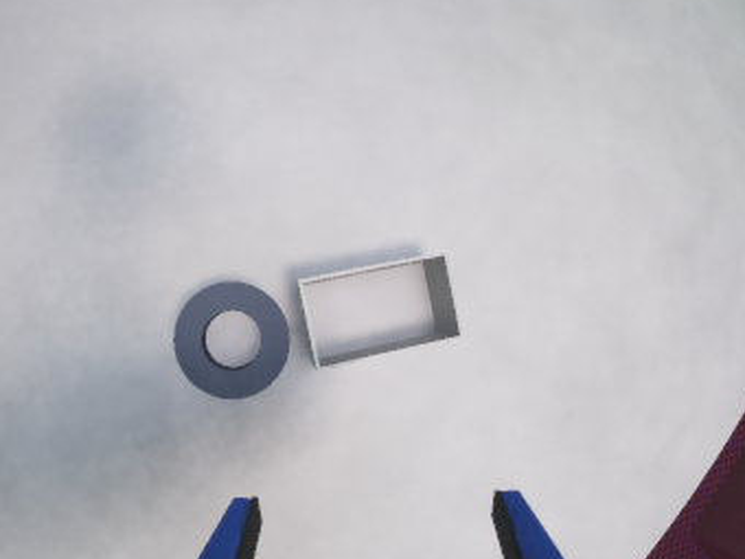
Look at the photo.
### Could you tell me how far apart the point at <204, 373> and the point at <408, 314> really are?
About 12.1 centimetres

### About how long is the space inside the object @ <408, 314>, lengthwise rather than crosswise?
About 7.4 centimetres

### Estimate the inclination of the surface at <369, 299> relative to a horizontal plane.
About 0 degrees

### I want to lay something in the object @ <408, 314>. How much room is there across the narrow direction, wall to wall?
About 4.2 centimetres

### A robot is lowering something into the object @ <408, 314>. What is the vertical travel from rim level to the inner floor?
About 4.1 centimetres

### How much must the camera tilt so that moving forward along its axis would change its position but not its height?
About 79 degrees

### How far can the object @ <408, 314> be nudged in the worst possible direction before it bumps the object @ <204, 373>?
About 0.9 centimetres

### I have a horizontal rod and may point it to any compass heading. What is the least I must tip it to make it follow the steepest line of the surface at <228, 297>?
About 0 degrees

